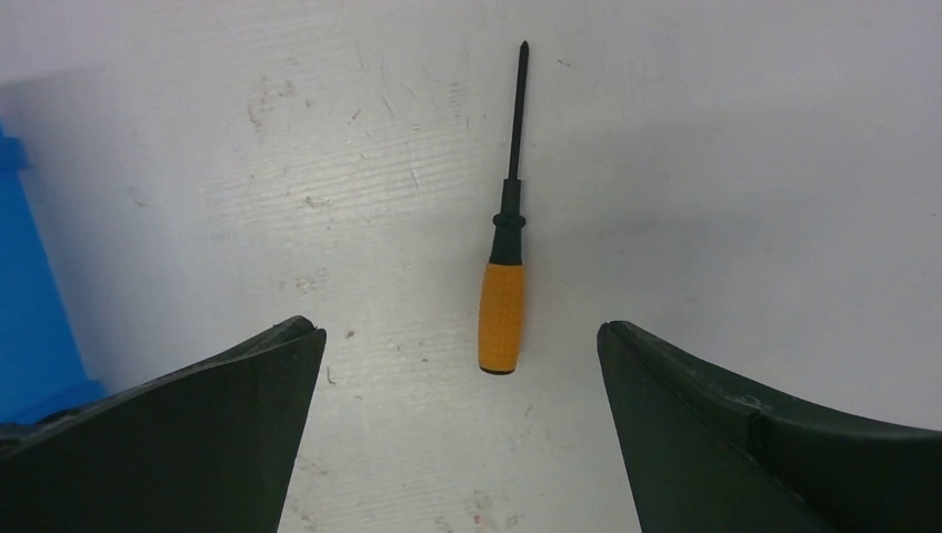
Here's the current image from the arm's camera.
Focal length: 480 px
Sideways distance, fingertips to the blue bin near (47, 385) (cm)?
Left: 21.7 cm
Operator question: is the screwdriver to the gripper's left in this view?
Nope
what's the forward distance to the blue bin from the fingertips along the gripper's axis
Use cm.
3.0 cm
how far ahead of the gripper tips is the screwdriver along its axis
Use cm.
6.0 cm
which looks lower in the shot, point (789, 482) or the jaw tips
Point (789, 482)
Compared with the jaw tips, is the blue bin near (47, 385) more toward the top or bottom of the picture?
Bottom
